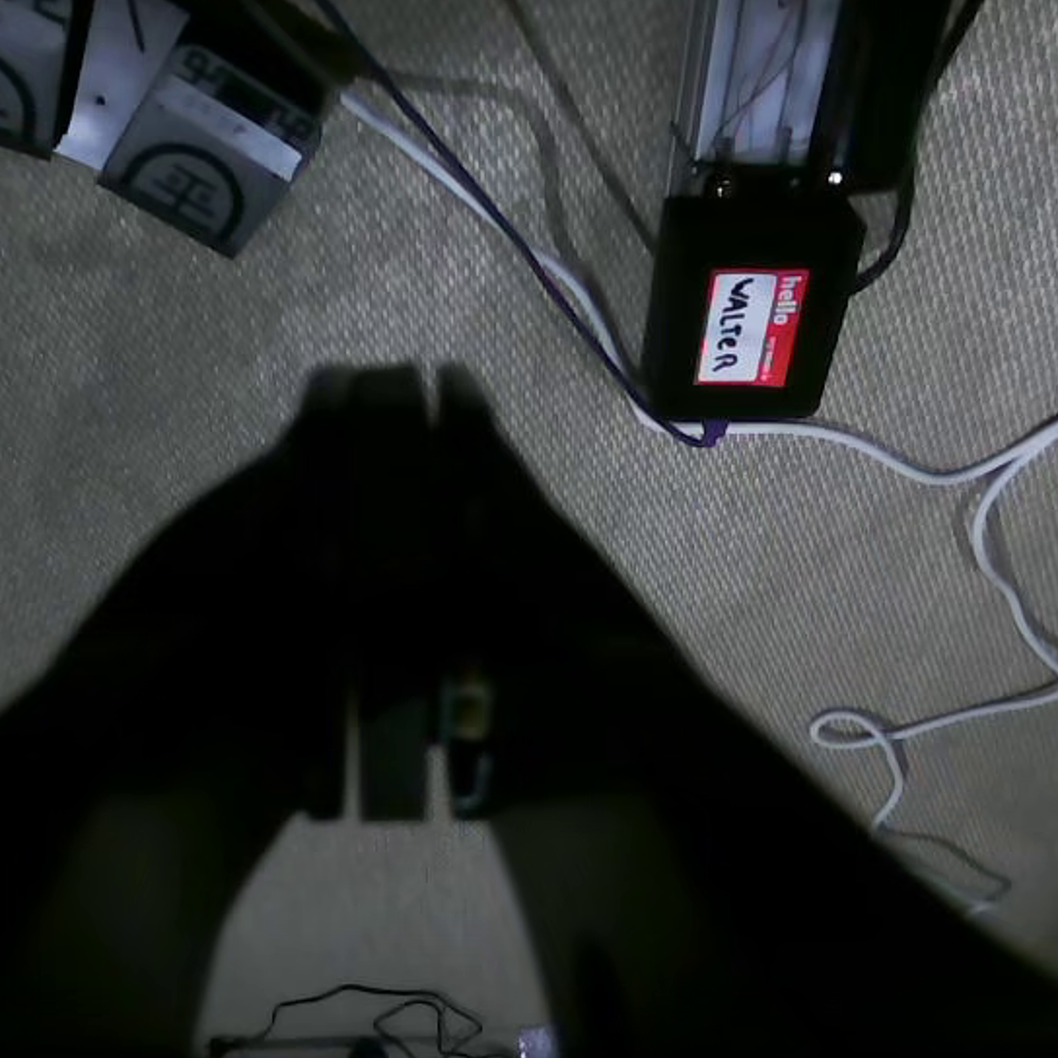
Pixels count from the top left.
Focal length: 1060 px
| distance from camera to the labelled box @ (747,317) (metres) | 0.493 |
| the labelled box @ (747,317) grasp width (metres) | 0.089 |
